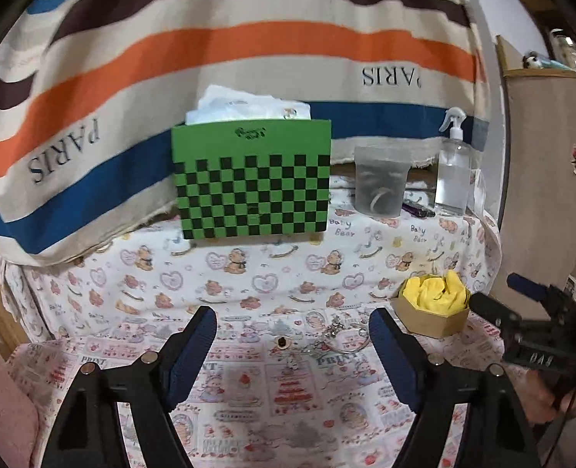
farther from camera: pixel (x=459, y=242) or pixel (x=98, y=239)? pixel (x=459, y=242)
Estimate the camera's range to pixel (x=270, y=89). 31.2 cm
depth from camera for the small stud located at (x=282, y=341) 29.1 cm
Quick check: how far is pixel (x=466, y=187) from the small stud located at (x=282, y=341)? 43.5 cm
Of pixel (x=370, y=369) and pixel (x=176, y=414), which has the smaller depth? pixel (x=176, y=414)
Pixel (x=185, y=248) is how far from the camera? 28.8 cm
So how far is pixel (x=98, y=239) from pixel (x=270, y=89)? 33.4 cm
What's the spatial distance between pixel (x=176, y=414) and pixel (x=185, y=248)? 20.4 cm
